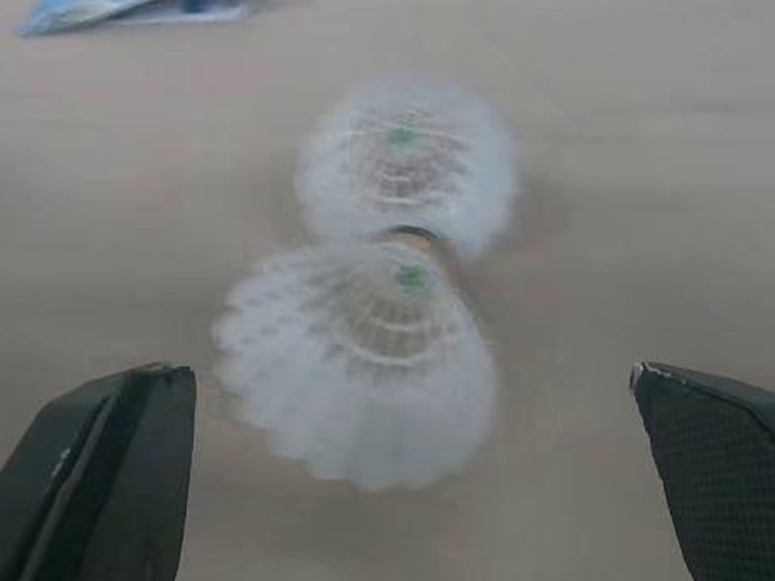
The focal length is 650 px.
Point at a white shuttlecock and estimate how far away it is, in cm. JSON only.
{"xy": [414, 152], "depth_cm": 21.4}
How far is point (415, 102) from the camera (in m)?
0.23
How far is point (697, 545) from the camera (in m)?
0.09
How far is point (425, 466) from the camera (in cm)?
14.3
